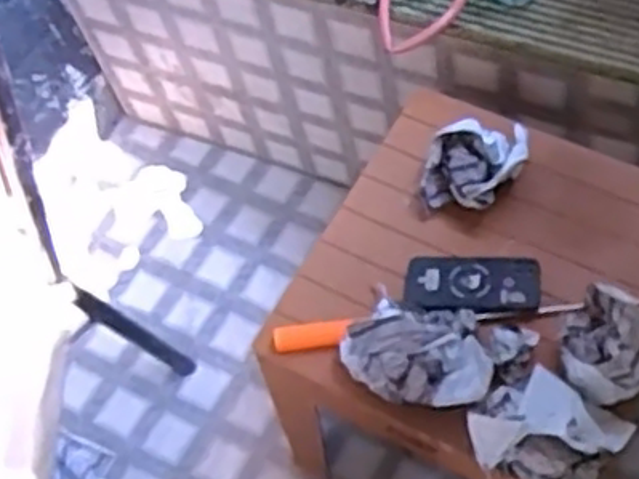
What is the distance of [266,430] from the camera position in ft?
5.402

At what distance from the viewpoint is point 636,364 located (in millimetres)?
1029

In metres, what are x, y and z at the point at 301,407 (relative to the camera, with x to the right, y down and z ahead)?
(-0.017, 0.220, 1.279)

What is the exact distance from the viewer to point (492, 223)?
1267mm

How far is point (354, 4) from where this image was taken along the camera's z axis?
138.4 cm

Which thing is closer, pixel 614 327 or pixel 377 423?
pixel 614 327

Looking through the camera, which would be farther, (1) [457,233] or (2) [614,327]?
(1) [457,233]

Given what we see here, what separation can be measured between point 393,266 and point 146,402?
643mm

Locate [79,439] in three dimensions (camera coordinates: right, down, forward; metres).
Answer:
(-0.390, 0.330, 1.671)

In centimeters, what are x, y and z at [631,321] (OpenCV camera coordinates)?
(35.1, 9.1, 103.0)

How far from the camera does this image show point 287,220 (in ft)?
6.065

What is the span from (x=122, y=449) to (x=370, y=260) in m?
0.641

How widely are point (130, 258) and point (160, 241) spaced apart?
0.211ft

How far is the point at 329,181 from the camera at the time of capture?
6.008 ft

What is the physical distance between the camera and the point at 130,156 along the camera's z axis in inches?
77.44

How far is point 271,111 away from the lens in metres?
1.740

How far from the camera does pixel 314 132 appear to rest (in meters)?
1.719

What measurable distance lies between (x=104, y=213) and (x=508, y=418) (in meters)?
1.094

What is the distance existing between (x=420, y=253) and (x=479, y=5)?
0.372 m

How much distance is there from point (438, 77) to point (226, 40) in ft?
1.277
